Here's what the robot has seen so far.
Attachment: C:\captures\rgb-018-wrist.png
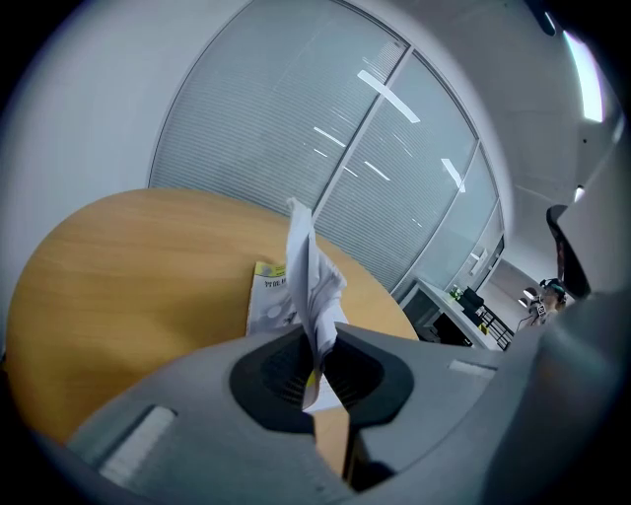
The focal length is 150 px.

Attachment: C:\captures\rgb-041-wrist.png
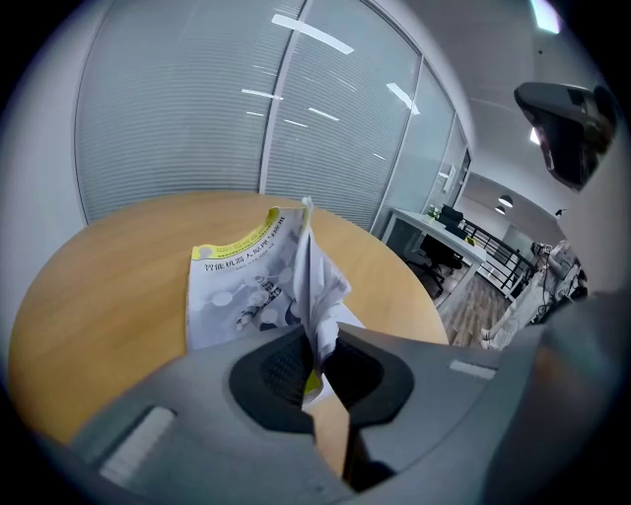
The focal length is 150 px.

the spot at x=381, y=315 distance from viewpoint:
8.2 in
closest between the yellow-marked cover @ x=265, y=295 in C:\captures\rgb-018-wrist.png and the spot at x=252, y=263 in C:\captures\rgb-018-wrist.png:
The yellow-marked cover @ x=265, y=295 in C:\captures\rgb-018-wrist.png
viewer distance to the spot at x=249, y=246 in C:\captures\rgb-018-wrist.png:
14.3 in
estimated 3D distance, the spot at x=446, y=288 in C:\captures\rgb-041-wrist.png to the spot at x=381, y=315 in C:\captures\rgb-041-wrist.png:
94.1 in
